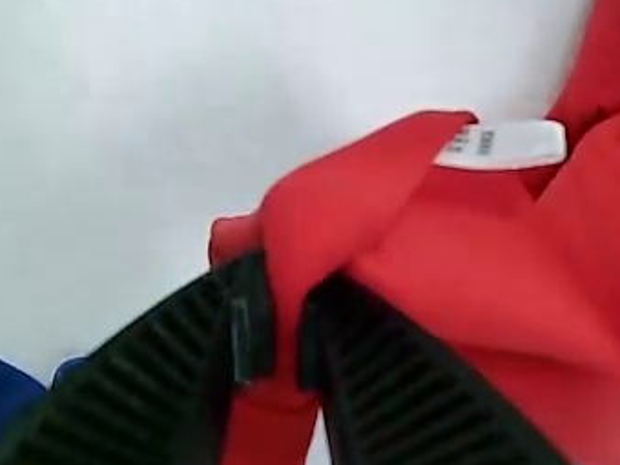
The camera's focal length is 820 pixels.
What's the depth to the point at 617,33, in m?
0.179 metres
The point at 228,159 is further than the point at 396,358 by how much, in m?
0.108 metres
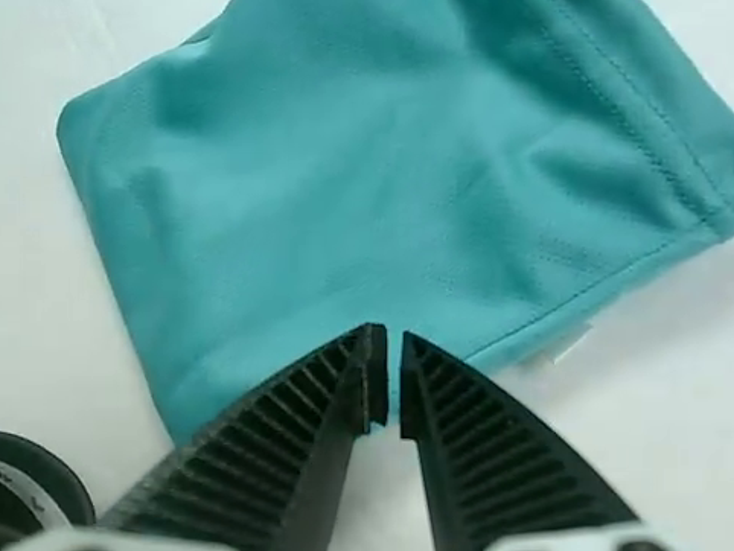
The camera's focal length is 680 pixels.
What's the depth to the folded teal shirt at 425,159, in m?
0.180 metres
